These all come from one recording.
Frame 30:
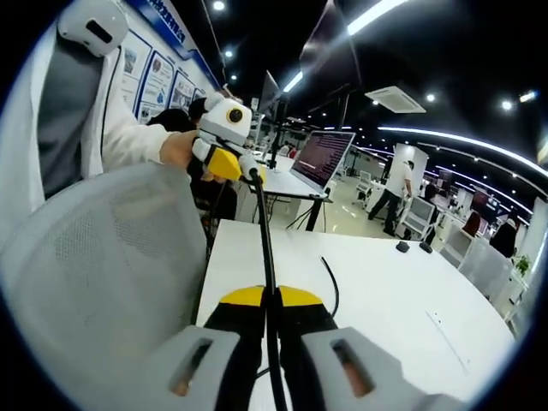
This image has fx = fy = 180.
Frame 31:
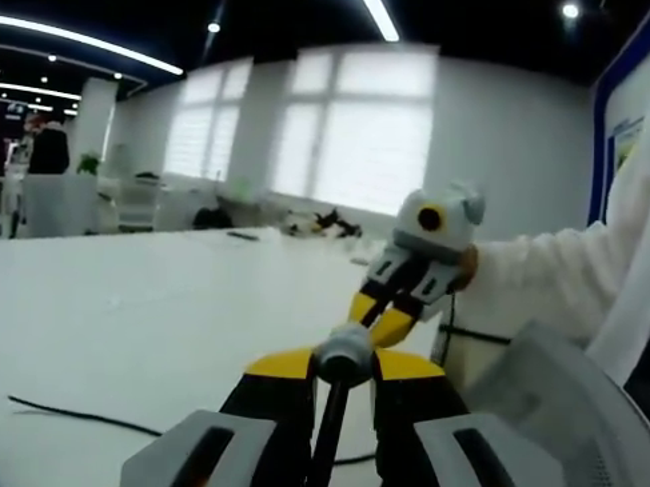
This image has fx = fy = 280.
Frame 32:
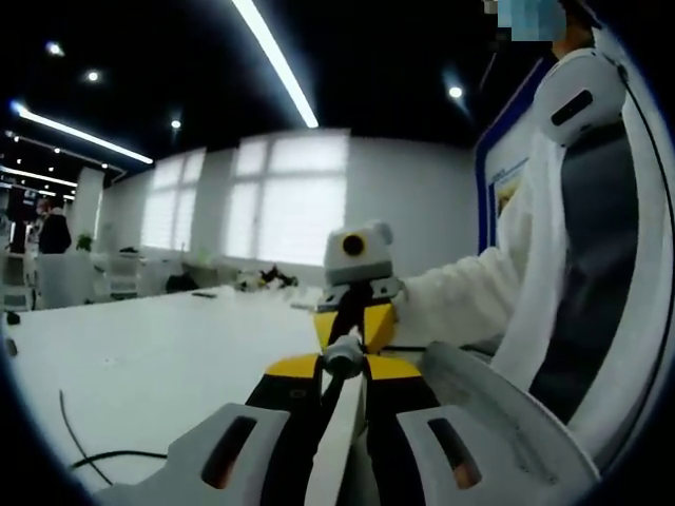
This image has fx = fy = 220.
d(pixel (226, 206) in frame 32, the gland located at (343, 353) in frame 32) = 2.94 m.
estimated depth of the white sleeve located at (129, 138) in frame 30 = 0.24 m.
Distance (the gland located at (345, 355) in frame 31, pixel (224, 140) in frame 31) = 3.42 m.
